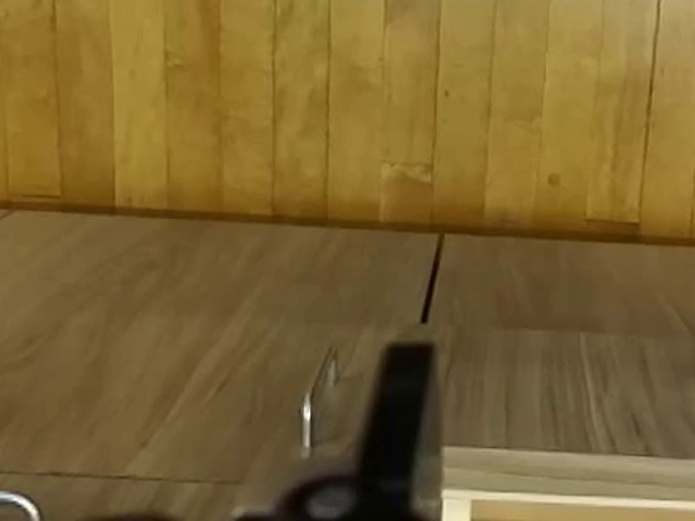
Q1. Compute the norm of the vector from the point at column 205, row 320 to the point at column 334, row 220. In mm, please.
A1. 383 mm

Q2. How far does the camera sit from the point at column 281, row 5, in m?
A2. 1.239 m

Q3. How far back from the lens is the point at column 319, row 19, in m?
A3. 1.237 m

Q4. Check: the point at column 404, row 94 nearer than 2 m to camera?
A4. yes

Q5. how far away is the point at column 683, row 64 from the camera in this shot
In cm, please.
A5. 119.7 cm

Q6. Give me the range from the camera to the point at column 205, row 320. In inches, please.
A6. 36.7 in

